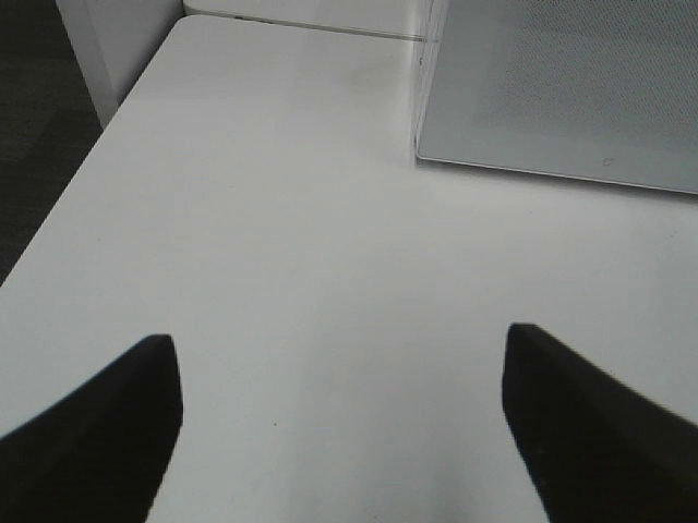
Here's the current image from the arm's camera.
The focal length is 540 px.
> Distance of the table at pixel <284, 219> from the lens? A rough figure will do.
48 cm
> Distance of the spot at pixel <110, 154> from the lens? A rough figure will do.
53 cm
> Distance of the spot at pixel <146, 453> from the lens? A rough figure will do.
10 cm
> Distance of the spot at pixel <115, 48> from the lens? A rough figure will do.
58 cm
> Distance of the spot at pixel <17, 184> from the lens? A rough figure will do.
157 cm
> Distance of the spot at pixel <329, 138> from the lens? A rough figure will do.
56 cm
